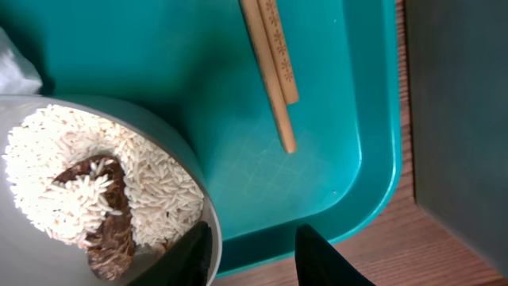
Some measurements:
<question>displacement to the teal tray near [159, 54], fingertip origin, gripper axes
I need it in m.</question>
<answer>0.041 metres left; 0.058 metres up; 0.049 metres forward.</answer>
